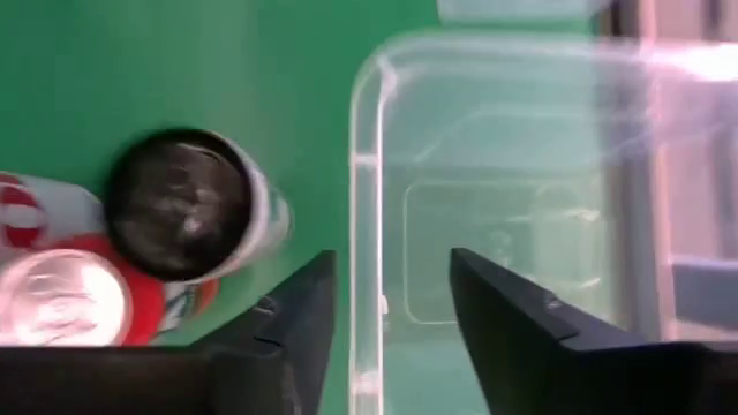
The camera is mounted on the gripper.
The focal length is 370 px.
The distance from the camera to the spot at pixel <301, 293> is 7.6 centimeters.
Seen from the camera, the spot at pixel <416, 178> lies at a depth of 30.3 centimeters.
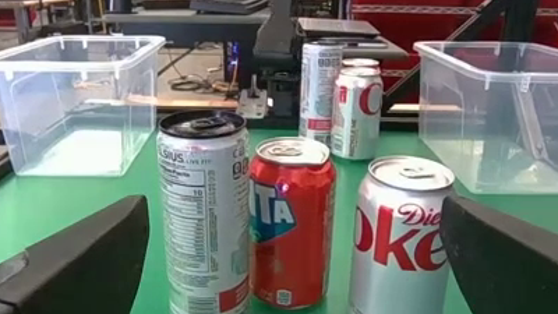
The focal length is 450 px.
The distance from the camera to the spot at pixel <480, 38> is 76.0 centimeters.
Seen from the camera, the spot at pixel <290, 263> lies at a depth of 33.0 centimeters.
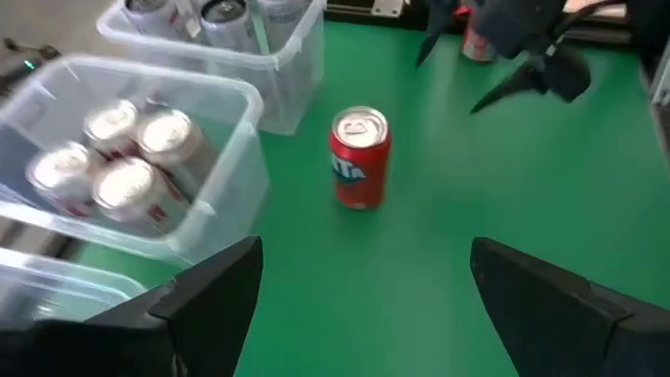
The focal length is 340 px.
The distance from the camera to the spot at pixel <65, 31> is 214.7 centimeters.
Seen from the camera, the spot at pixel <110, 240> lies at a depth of 25.4 centimeters.
